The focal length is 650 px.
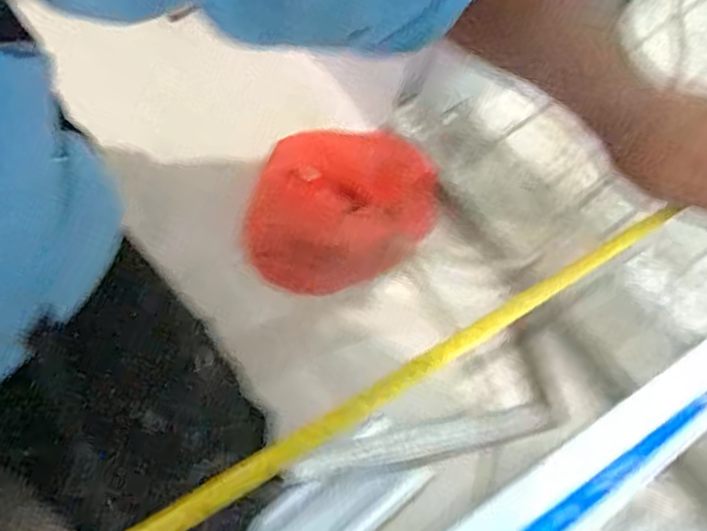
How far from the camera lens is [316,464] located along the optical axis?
663mm

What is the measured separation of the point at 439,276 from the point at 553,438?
20.2 centimetres

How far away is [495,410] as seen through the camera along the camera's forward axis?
730 millimetres

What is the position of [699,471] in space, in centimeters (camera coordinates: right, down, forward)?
(33.1, 19.6, 69.0)

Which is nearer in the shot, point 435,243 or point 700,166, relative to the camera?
point 700,166

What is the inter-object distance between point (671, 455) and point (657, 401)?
0.166 ft

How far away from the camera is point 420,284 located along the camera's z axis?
0.773 m

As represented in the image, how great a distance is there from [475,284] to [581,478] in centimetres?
21.6

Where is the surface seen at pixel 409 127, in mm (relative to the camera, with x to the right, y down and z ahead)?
(66, -166, 779)

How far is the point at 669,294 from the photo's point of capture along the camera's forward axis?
0.771 m

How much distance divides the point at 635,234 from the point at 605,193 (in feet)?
0.954

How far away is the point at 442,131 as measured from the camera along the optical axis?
0.782m

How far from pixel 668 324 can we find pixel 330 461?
1.302 ft

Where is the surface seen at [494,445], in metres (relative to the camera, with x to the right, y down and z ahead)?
(0.142, 0.182, 0.704)

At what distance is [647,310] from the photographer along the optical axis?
0.753 metres

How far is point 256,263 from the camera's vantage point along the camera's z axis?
0.747 metres

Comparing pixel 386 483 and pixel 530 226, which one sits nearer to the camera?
pixel 386 483

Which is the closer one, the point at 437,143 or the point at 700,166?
the point at 700,166

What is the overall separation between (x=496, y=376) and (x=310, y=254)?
243 millimetres

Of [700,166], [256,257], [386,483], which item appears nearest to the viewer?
[700,166]

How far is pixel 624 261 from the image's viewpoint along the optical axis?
0.762 metres

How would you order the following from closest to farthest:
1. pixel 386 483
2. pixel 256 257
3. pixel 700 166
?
pixel 700 166
pixel 386 483
pixel 256 257

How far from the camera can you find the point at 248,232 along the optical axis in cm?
73.8
